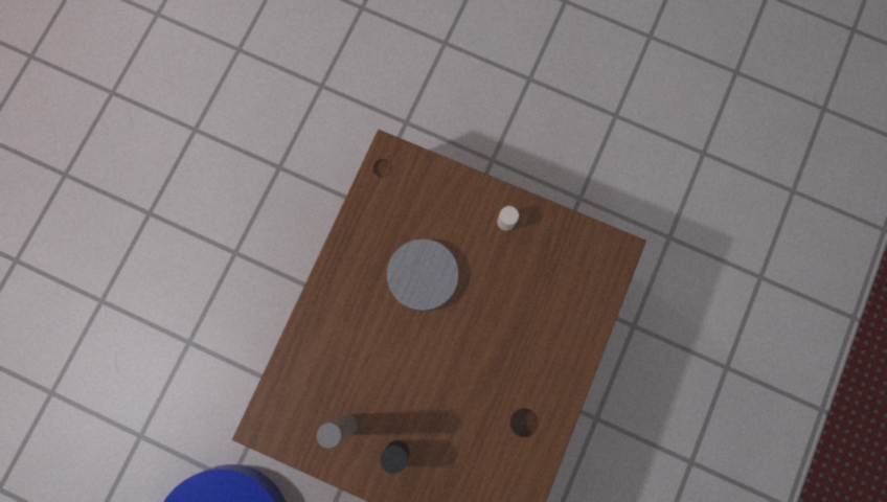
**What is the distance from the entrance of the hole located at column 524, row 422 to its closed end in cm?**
0.9 centimetres

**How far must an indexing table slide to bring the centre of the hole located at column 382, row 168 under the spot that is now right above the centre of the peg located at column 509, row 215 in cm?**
6.6 centimetres

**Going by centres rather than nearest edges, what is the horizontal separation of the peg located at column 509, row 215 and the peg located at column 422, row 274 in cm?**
4.8 centimetres

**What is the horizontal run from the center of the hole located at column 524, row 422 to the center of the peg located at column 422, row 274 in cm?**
8.2 centimetres

